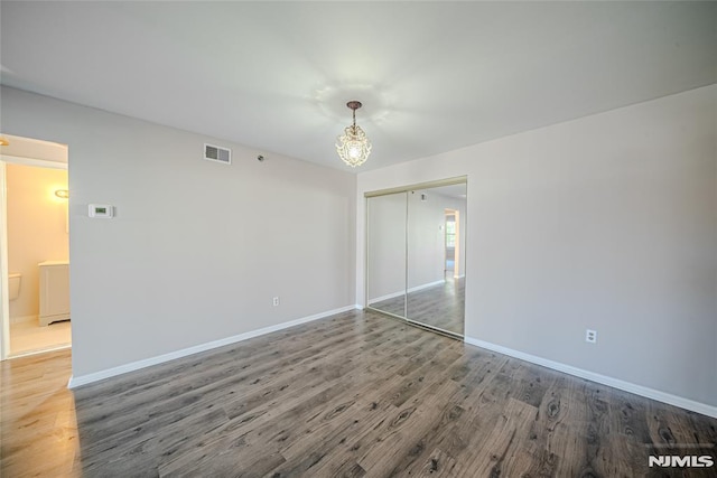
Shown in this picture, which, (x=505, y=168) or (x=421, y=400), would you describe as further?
(x=505, y=168)

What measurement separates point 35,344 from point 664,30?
21.2ft

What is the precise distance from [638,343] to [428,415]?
202 centimetres

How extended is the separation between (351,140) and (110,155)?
7.82 ft

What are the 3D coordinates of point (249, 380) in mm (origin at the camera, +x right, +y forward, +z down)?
(-1073, 2424, 1386)

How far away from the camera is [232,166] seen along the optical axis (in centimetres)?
321

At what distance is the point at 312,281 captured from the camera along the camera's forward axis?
413cm

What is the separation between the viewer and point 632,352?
2.23m

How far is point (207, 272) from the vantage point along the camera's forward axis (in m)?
3.04

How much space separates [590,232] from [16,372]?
19.4ft

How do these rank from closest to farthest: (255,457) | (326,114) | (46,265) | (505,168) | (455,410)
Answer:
(255,457)
(455,410)
(326,114)
(505,168)
(46,265)

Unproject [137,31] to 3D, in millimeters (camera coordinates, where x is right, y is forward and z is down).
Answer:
(-1332, 1486, -1248)

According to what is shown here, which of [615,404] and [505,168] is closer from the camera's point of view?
[615,404]

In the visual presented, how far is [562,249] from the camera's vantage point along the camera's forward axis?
2588 millimetres

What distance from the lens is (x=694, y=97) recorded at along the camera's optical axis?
1.99 metres

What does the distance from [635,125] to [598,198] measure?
67 centimetres

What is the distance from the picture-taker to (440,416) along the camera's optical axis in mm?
1933

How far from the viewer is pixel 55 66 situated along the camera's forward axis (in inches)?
69.7

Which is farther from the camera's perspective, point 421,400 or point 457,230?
point 457,230

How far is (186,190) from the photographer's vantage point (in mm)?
2873

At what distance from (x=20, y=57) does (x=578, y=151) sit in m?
4.61

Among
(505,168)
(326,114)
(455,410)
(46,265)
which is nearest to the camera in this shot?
(455,410)

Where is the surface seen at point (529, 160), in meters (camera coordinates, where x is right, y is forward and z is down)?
(1.94, 2.80, -0.89)
